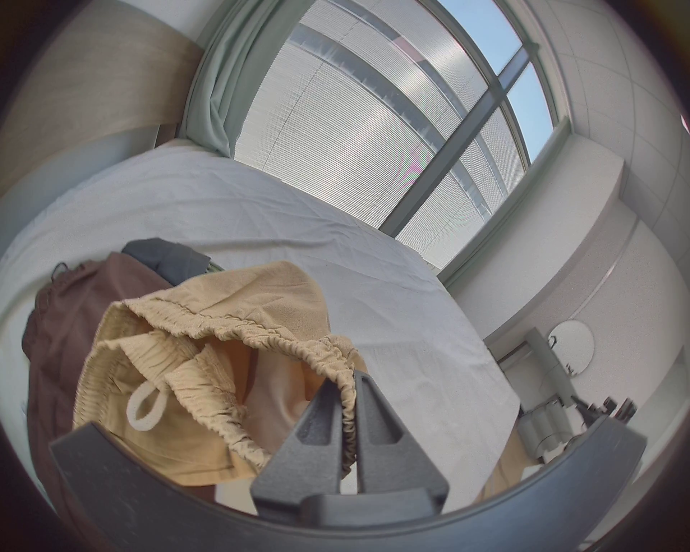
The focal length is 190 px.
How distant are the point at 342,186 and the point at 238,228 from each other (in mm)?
951

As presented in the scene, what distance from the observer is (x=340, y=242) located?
29.89 inches

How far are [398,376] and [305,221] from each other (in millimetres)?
622

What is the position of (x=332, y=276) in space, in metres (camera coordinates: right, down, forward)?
(-0.035, 0.000, 0.543)

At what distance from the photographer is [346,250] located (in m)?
0.738

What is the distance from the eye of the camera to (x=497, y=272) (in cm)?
161.1

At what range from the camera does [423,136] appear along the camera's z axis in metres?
1.088

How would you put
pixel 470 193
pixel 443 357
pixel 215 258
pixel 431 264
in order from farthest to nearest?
pixel 431 264, pixel 470 193, pixel 443 357, pixel 215 258

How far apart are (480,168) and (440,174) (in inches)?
19.56

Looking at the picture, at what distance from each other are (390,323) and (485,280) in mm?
1789

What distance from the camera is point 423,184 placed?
130.4cm

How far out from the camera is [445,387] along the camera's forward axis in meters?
0.456

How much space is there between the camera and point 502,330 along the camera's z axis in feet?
5.487

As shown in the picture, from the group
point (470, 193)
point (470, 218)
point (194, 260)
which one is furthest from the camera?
point (470, 218)

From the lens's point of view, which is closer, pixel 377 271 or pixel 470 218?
pixel 377 271

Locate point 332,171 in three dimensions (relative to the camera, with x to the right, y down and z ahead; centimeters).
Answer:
(-8.1, -67.8, 111.2)

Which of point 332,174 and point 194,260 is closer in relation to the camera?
point 194,260

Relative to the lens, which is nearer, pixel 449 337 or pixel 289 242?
pixel 289 242

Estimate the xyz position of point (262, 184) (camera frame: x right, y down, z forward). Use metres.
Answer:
(-0.373, -0.415, 0.752)

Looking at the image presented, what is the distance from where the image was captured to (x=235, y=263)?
35.6cm

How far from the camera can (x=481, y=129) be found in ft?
3.272

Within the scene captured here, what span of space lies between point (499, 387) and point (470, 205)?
5.138 ft

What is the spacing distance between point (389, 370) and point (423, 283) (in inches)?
29.96
